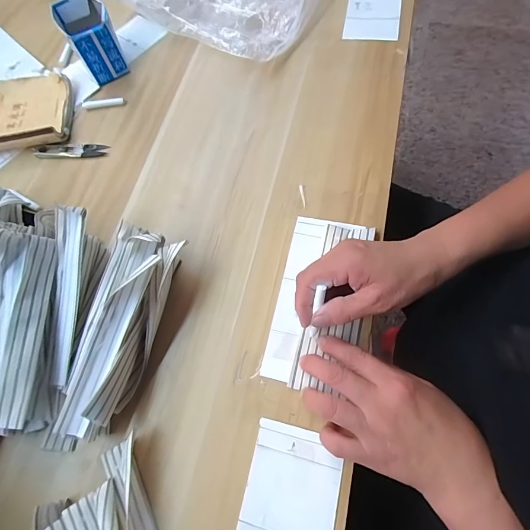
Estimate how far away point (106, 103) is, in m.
0.488
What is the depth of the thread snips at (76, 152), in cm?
46.8
